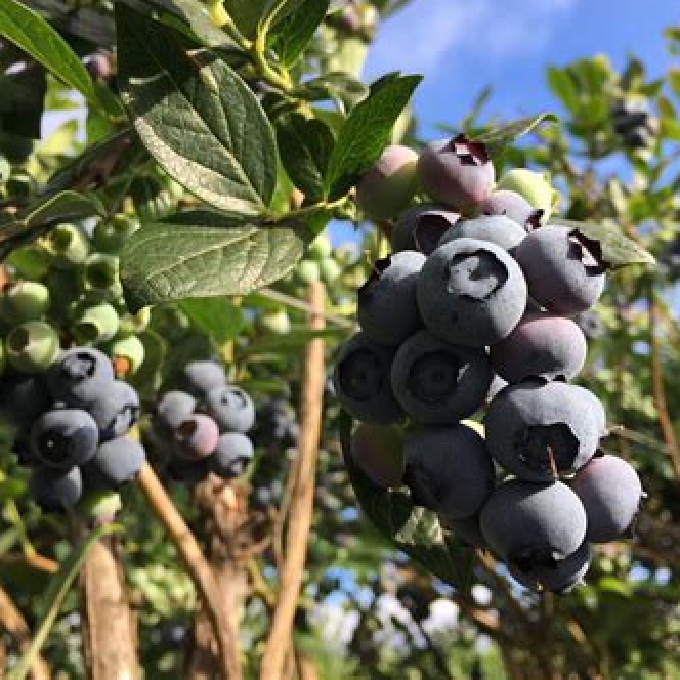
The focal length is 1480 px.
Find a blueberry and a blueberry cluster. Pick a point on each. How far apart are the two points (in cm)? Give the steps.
Blueberry: at (472, 291), depth: about 20.2 cm
Blueberry cluster: at (490, 357), depth: about 21.3 cm
Offset across the image: about 1.0 cm
Depth offset = 21.3 - 20.2 = 1.1 cm
Total distance = sqrt(offset across the image^2 + depth offset^2) = sqrt(1.0^2 + 1.1^2) = 1.5 cm
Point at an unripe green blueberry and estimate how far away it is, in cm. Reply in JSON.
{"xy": [388, 183], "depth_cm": 23.9}
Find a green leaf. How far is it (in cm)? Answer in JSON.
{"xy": [195, 117], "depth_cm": 22.6}
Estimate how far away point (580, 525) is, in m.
0.208
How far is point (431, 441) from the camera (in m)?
0.210
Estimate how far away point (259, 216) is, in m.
0.233
